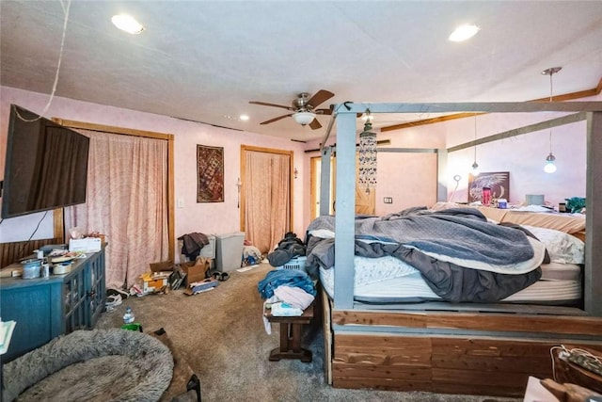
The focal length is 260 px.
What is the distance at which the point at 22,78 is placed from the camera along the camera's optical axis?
2.36 meters

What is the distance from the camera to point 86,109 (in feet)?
9.75

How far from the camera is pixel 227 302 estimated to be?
9.46 ft

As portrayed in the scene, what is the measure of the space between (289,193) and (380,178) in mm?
1822

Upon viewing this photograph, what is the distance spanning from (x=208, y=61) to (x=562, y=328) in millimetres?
3009

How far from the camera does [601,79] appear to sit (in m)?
2.34

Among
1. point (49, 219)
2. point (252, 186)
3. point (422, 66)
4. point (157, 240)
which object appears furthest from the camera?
point (252, 186)

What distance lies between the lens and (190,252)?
359 centimetres

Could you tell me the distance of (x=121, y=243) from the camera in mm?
3242

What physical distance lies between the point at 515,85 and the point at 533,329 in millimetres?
2258

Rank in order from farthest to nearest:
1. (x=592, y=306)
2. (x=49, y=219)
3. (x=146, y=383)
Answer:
(x=49, y=219), (x=592, y=306), (x=146, y=383)

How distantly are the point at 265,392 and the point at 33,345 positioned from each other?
1.62m

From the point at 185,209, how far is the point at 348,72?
9.69 feet

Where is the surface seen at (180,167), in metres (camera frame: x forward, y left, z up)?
(3.76, 1.77, 0.50)

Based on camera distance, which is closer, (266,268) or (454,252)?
(454,252)

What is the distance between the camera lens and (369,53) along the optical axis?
1.92m

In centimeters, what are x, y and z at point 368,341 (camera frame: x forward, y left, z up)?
(157, -41, -86)

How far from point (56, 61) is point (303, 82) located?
203 cm

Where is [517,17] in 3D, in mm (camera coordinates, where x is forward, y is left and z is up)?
(1506, -1274, 1078)

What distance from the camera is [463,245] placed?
5.45 feet

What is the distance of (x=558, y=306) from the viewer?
1625 mm

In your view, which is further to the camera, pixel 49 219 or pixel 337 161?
pixel 49 219

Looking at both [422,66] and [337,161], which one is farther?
[422,66]
